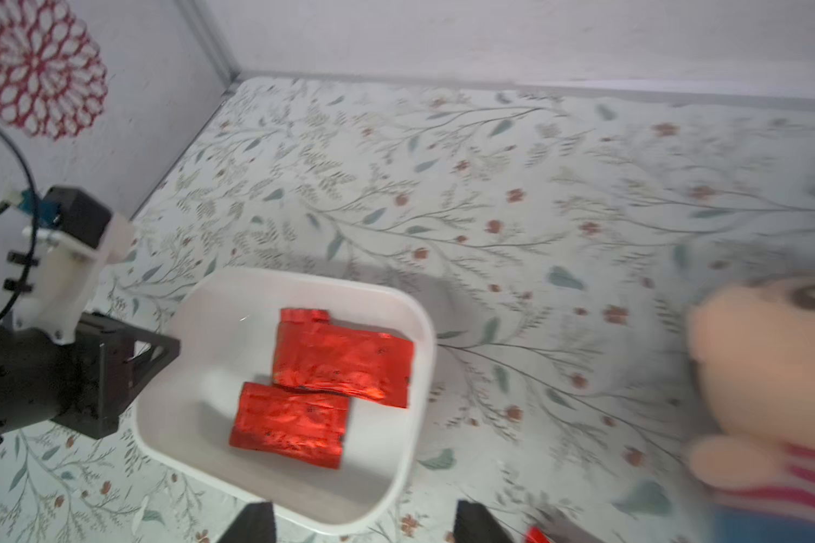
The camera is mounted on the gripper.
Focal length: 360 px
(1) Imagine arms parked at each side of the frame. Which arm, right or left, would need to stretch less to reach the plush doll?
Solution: Right
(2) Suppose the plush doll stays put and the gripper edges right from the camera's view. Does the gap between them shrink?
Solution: Yes
